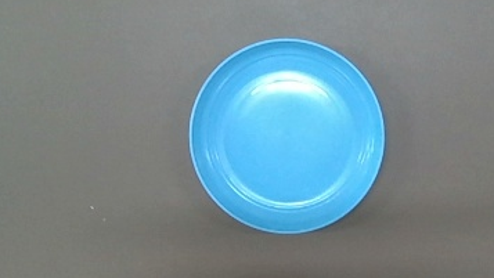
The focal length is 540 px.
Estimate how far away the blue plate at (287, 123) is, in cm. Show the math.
Actual size: about 19.7 cm
Edge pixels: (287, 39), (287, 233)
Apparent size = 233 - 39 = 194 px
Depth = focal length * actual size / apparent size = 540 * 19.7 / 194 = 54.8 cm
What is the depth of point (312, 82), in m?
0.550
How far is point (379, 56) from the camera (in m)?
0.554
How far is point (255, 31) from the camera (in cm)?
55.4
